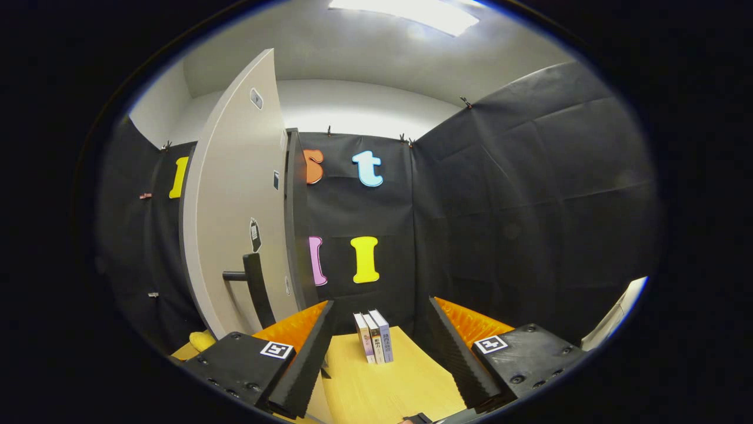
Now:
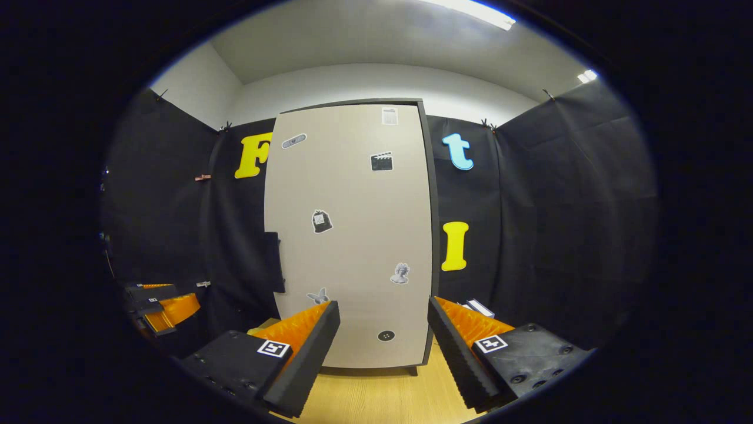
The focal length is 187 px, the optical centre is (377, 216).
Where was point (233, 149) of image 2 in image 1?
[170, 169]
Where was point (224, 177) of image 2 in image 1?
[161, 196]
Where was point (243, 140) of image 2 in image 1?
[178, 161]
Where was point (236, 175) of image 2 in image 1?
[170, 195]
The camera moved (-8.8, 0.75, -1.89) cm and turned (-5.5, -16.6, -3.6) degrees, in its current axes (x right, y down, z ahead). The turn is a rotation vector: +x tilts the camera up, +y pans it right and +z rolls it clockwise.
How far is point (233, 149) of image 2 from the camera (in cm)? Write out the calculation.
Same point in image 1: (170, 169)
Lens distortion: too large to triangulate
Estimated depth ≈ 80.9 cm
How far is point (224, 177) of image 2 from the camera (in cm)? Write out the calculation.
Same point in image 1: (161, 196)
Lens distortion: too large to triangulate
Estimated depth ≈ 78.2 cm
